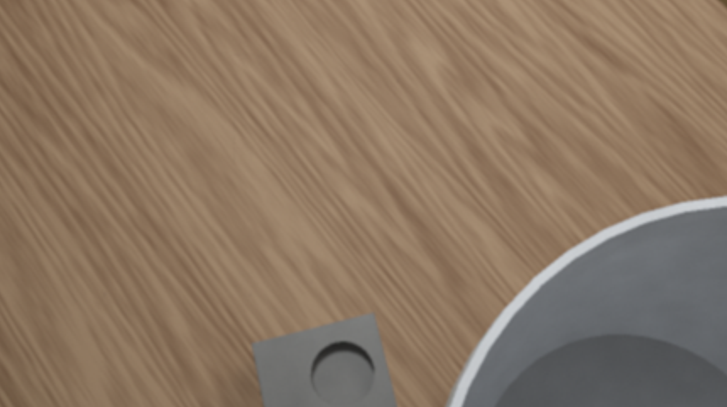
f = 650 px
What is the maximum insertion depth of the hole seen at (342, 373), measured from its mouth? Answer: 0.9 centimetres
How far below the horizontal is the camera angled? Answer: 72 deg
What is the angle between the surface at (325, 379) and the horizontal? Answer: 1 deg
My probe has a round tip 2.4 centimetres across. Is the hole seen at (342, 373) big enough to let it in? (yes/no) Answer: yes
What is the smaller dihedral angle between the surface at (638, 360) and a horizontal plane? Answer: 0 deg
